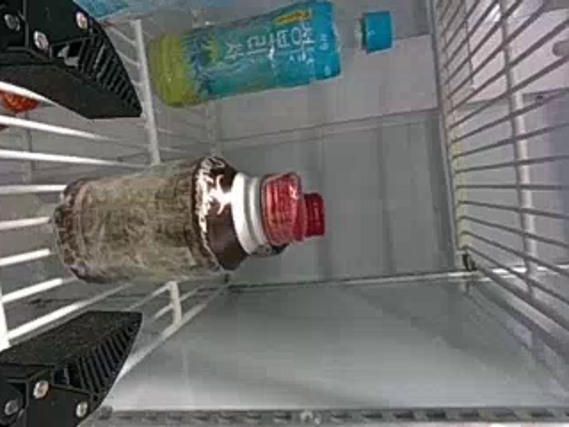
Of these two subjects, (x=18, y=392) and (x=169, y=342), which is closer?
(x=18, y=392)

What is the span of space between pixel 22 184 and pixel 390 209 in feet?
1.626

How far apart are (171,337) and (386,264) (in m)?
0.269

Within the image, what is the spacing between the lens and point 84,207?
0.194 m

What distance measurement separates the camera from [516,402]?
17.8 centimetres

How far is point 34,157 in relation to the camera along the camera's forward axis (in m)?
0.191

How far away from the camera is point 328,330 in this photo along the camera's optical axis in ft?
1.003

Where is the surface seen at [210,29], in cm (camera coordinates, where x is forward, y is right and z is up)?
(31.7, -6.1, 15.3)

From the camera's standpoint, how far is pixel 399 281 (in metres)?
0.434

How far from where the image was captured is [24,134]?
0.524 m

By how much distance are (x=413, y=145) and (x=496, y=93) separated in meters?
0.102

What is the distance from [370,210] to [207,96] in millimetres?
242

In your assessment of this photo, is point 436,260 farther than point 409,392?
Yes

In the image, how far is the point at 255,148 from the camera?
486mm

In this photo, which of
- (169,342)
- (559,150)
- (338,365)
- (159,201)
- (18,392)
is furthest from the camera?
(559,150)

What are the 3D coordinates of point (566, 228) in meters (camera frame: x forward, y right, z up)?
(0.438, 0.317, -0.017)

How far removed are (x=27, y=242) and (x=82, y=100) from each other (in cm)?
32.5

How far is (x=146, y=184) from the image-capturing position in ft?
0.636

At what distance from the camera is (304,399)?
202 mm

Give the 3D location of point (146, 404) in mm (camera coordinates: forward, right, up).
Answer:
(215, -78, -107)

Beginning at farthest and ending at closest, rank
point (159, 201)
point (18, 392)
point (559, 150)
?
point (559, 150), point (159, 201), point (18, 392)

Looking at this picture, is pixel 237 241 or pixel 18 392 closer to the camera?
pixel 18 392

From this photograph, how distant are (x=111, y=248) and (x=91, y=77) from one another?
0.290 ft
